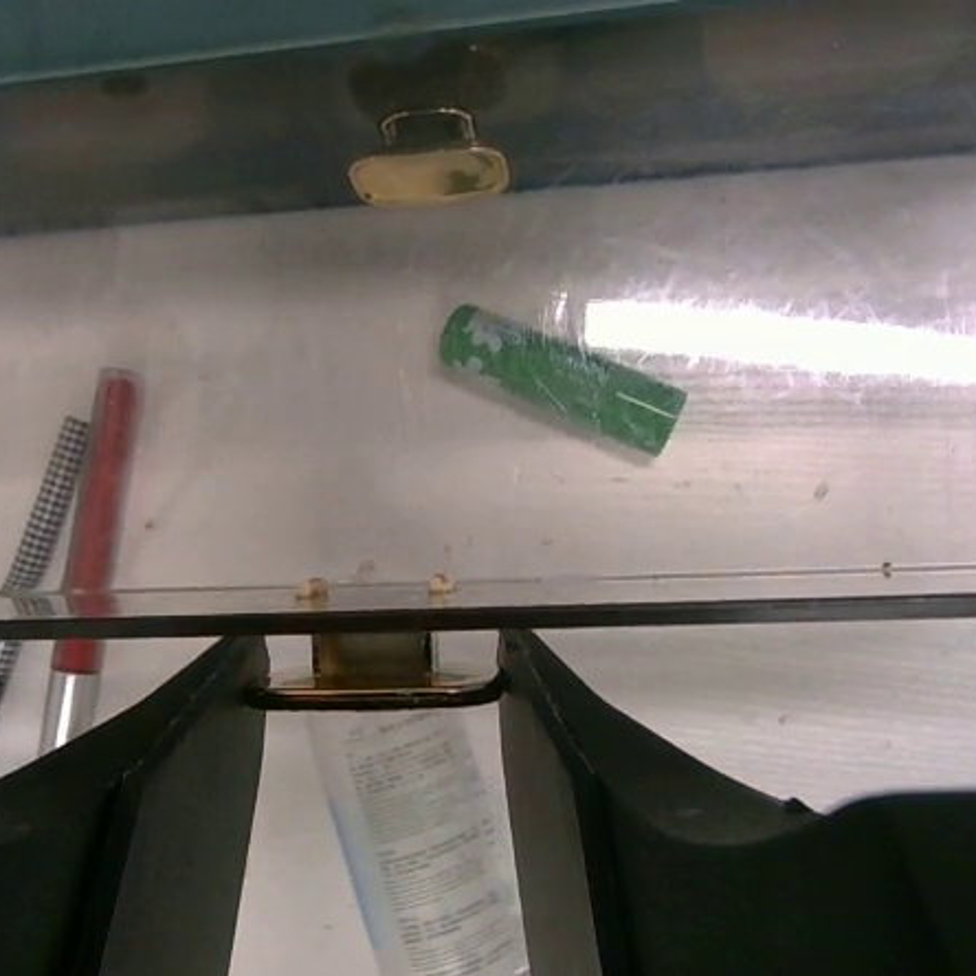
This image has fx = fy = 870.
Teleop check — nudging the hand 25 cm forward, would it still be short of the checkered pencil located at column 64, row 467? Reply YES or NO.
NO
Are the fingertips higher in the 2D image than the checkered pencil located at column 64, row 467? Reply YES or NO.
NO
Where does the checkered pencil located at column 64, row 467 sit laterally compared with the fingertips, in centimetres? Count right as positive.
-10.3
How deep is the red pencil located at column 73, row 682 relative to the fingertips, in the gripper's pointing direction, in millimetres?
54
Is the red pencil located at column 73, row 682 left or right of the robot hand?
left
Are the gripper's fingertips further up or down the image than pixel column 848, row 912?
up
